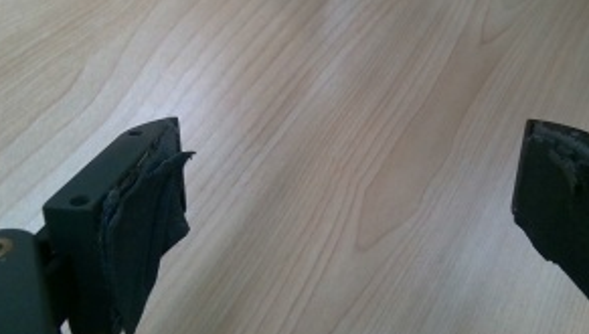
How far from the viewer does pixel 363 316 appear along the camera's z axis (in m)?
0.17

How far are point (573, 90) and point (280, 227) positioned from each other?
0.17 metres

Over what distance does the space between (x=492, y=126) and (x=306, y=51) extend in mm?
95

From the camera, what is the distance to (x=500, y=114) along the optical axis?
0.21 metres

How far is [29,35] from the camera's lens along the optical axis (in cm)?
17.1

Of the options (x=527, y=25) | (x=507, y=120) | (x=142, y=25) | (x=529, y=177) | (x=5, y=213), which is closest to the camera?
(x=529, y=177)

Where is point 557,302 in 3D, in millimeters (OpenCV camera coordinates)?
(111, 57, 185)

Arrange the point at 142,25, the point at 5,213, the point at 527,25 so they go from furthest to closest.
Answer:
1. the point at 527,25
2. the point at 142,25
3. the point at 5,213

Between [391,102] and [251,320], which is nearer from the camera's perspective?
[251,320]

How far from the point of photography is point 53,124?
0.16 metres

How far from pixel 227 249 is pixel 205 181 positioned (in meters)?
0.03

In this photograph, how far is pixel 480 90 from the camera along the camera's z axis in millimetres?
210

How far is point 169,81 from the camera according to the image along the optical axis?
177 millimetres

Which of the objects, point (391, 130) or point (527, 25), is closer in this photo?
point (391, 130)

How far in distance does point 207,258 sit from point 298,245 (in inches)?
1.34

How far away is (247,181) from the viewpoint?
17.3 cm

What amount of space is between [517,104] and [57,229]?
0.21 meters

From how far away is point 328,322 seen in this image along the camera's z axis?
16.3cm

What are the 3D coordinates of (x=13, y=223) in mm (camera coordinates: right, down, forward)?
(-95, 19, 151)

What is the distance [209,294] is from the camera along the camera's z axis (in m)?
0.16

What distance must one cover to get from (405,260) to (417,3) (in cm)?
12.9

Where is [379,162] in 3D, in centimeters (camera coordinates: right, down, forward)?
(3.6, -0.2, 18.7)

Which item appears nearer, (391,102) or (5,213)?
(5,213)
